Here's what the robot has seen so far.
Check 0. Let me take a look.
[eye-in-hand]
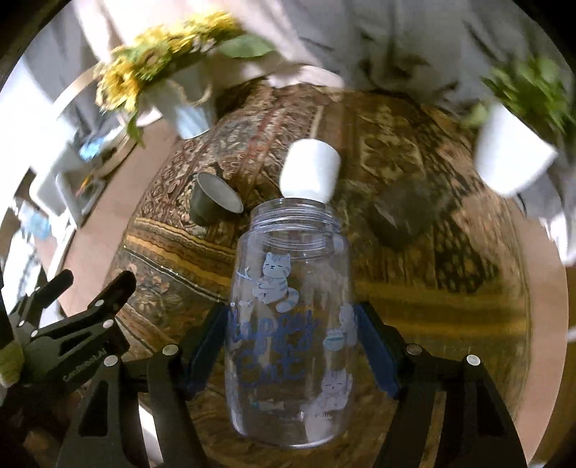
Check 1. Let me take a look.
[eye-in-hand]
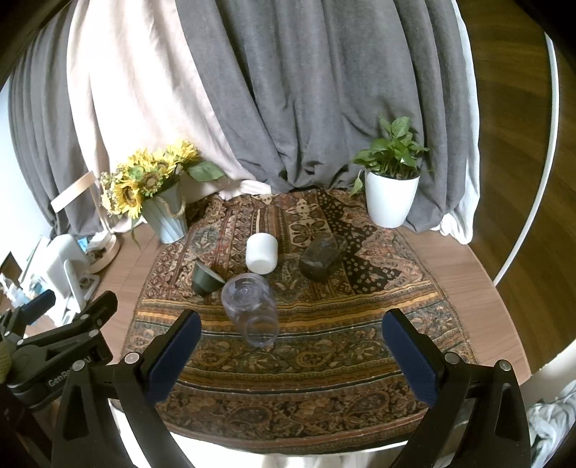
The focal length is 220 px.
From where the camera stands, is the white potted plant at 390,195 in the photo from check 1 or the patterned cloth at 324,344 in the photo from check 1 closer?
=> the patterned cloth
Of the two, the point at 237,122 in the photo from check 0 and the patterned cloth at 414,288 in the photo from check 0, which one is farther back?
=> the point at 237,122 in the photo from check 0
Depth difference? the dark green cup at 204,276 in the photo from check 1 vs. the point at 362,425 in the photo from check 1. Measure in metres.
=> 0.175 metres
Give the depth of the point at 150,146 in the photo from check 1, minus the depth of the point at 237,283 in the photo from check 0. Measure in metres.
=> 0.407 metres
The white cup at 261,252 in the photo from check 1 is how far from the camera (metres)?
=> 0.436 metres
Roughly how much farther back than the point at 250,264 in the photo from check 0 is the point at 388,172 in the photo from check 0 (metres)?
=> 0.190 metres
